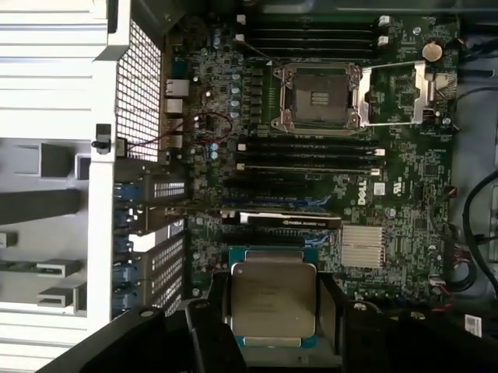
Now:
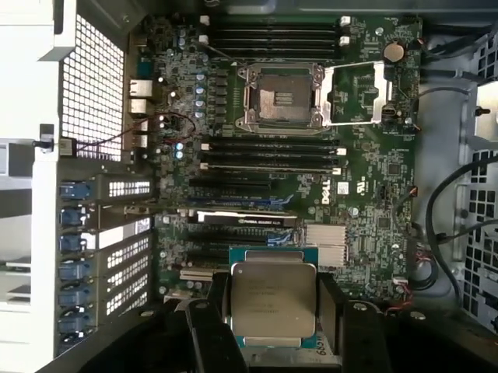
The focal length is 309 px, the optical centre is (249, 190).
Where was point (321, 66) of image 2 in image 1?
[358, 66]
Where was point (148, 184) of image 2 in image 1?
[182, 185]
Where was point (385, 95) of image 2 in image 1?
[426, 96]
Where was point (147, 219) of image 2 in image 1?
[180, 220]
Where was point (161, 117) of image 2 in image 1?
[196, 117]
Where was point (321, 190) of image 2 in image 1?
[357, 191]
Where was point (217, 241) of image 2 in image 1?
[252, 242]
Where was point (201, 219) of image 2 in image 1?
[244, 220]
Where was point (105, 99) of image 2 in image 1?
[146, 99]
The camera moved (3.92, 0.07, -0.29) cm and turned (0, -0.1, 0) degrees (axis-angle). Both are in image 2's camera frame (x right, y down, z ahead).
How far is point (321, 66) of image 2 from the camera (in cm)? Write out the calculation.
Same point in image 1: (358, 66)
Lens distortion: small
With the camera's turn undone = (358, 66) rotated by (0, 0.1, 0) degrees = (359, 66)
Disparity in x = 359 - 321 = 38 px
Pixels from centre = 359 - 249 = 110 px
Depth = (focal length * move right - pixels from centre * move ahead) / disparity = (309 * 3.92 - 110 * (-0.29)) / 38 = (1211.28 - (-31.9)) / 38 = 1243.18 / 38 = 32.7 cm
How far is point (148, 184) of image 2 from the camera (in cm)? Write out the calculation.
Same point in image 1: (182, 185)
Lens distortion: small
With the camera's turn undone = (182, 185) rotated by (0, 0.1, 0) degrees = (183, 185)
Disparity in x = 183 - 148 = 35 px
Pixels from centre = 183 - 249 = -66 px
Depth = (focal length * move right - pixels from centre * move ahead) / disparity = (309 * 3.92 - (-66) * (-0.29)) / 35 = (1211.28 - 19.14) / 35 = 1192.14 / 35 = 34.1 cm
